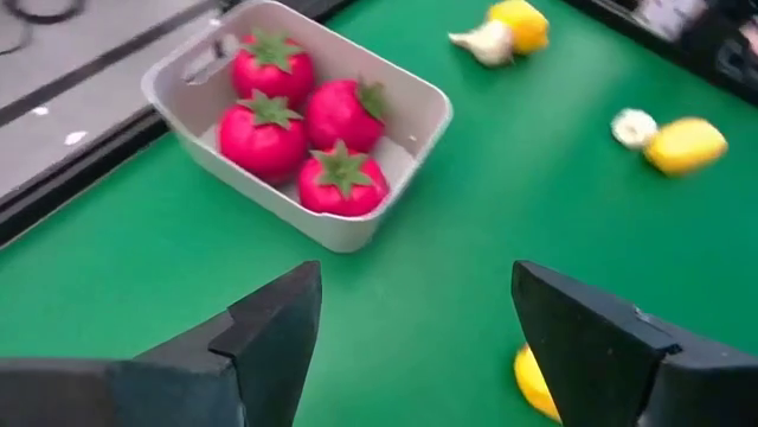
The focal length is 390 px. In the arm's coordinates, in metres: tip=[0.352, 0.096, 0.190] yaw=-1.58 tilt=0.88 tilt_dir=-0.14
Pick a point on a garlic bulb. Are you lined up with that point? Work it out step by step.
Garlic bulb: pixel (488, 40)
Spot straight below the gripper: (355, 377)
Error right in the image ≈ 0.129 m
Error up in the image ≈ 0.335 m
Image right, in the arm's axes = (cos(yaw), sin(yaw)) = (cos(-1.58), sin(-1.58)) = (-0.009, -1.000)
Image up, in the arm's axes = (-sin(yaw), cos(yaw)) = (1.000, -0.009)
Move = error right * image right + error up * image up = 0.129 * (-0.009, -1.000) + 0.335 * (1.000, -0.009) = (0.334, -0.132) m
Target = tip + move = (0.352, 0.096) + (0.334, -0.132) = (0.686, -0.036) m
Distance to move = sqrt(0.334^2 + (-0.132)^2) = 0.359 m
Lined up (within 0.02 m)? 0.359 >= 0.02, so no
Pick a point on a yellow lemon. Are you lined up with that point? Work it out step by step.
Yellow lemon: pixel (688, 144)
Spot straight below the gripper: (355, 377)
Error right in the image ≈ 0.315 m
Error up in the image ≈ 0.209 m
Image right, in the arm's axes = (cos(yaw), sin(yaw)) = (cos(-1.58), sin(-1.58)) = (-0.009, -1.000)
Image up, in the arm's axes = (-sin(yaw), cos(yaw)) = (1.000, -0.009)
Move = error right * image right + error up * image up = 0.315 * (-0.009, -1.000) + 0.209 * (1.000, -0.009) = (0.206, -0.317) m
Target = tip + move = (0.352, 0.096) + (0.206, -0.317) = (0.558, -0.221) m
Distance to move = sqrt(0.206^2 + (-0.317)^2) = 0.378 m
Lined up (within 0.02 m)? 0.378 >= 0.02, so no
